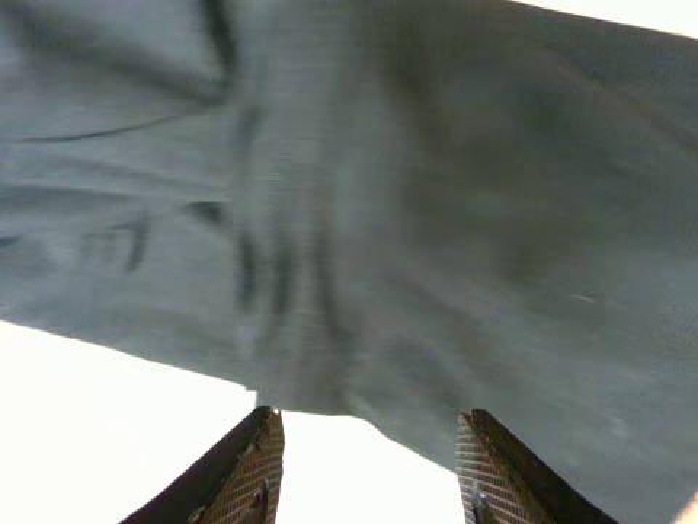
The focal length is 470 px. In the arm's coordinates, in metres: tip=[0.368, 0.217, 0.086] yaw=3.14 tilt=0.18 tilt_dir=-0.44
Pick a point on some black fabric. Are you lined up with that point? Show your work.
Black fabric: at (406, 211)
Going straight down, the gripper lands at: (407, 269)
Offset right in the picture ≈ -0.001 m
Offset up in the picture ≈ 0.023 m
Picture right, in the arm's axes = (cos(yaw), sin(yaw)) = (cos(3.14), sin(3.14)) = (-1.000, 0.002)
Picture up, in the arm's axes = (-sin(yaw), cos(yaw)) = (-0.002, -1.000)
Move = offset right × picture right + offset up × picture up = -0.001 × (-1.000, 0.002) + 0.023 × (-0.002, -1.000) = (0.001, -0.023) m
Target = tip + move = (0.368, 0.217) + (0.001, -0.023) = (0.369, 0.194) m
Distance to move = √(0.001² + (-0.023)²) = 0.023 m
Lined up (within 0.02 m)? 0.023 ≥ 0.02, so no
